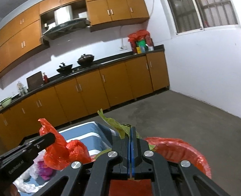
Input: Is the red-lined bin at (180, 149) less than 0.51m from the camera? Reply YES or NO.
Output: YES
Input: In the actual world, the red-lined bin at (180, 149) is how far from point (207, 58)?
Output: 1.31m
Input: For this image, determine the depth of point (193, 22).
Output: 1.21m
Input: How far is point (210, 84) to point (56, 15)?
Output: 2.68m
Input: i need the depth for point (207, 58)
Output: 1.06m
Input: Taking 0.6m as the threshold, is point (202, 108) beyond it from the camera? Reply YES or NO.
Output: YES
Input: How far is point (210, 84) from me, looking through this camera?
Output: 1.15m
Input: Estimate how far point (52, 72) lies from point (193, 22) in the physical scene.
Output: 2.62m
